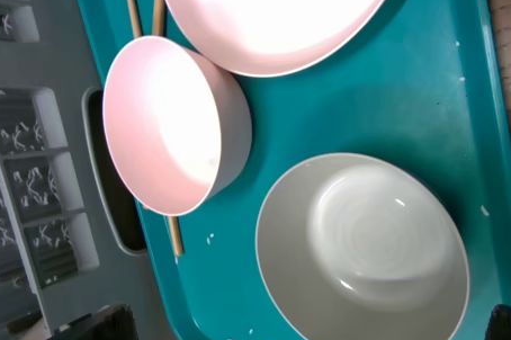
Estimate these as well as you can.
Looking at a transparency of this image from the side where it reads correctly, is the bowl near (361, 251) to the right or left?
(1) right
(2) left
1

Is the bowl near (361, 251) closer to the right or left edge of the photo?
(1) left
(2) right
2

